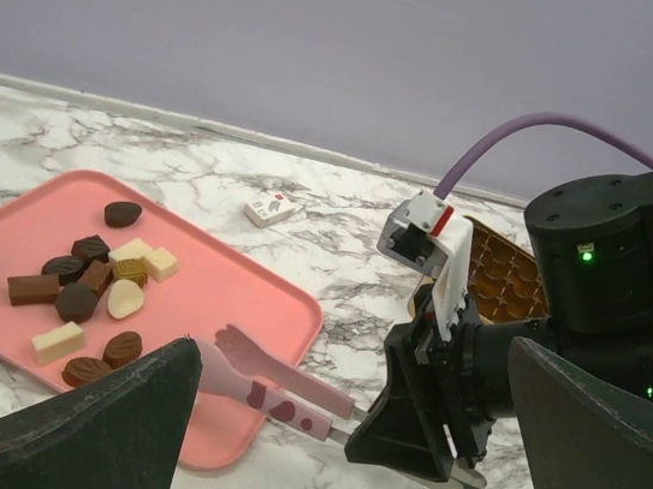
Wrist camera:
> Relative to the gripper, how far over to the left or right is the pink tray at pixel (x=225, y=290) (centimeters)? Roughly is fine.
left by 14 cm
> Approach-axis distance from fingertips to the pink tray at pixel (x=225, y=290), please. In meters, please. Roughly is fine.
0.25 m
